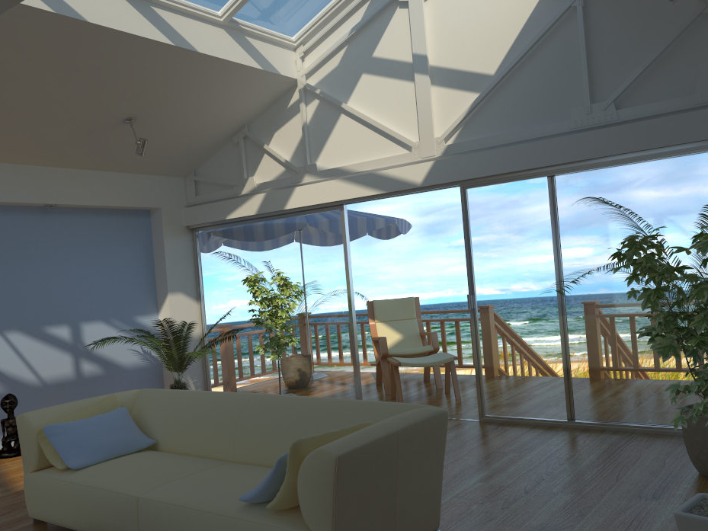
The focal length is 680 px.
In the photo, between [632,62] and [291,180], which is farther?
[291,180]

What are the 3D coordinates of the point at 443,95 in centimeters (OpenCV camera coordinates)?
(76, -144, 572)

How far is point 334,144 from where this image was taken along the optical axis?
254 inches

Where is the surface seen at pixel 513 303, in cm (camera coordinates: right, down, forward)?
(127, 30, 538)

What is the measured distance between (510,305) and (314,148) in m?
2.51

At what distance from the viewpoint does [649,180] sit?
4728 mm

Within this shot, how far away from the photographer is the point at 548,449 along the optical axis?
460cm

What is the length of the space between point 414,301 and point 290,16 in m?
3.51

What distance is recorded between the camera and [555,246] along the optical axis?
5150mm

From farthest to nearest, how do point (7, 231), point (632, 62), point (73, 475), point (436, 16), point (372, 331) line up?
point (372, 331) > point (7, 231) > point (436, 16) > point (632, 62) > point (73, 475)

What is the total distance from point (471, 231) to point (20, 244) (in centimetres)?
417

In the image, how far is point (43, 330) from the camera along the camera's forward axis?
255 inches

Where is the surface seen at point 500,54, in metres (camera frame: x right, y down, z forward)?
(1.17, -1.69, 5.40)

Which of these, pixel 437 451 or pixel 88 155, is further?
pixel 88 155

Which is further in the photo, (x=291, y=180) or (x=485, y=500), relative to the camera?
(x=291, y=180)

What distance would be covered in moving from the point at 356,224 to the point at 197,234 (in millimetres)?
1808

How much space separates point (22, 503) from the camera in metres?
4.39

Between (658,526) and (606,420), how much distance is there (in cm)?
187

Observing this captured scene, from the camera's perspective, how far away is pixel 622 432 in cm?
487

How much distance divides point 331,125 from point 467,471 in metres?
3.57

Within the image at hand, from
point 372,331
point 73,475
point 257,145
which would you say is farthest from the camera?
point 372,331

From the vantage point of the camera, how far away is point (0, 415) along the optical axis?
240 inches

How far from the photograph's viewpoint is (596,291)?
16.3 ft
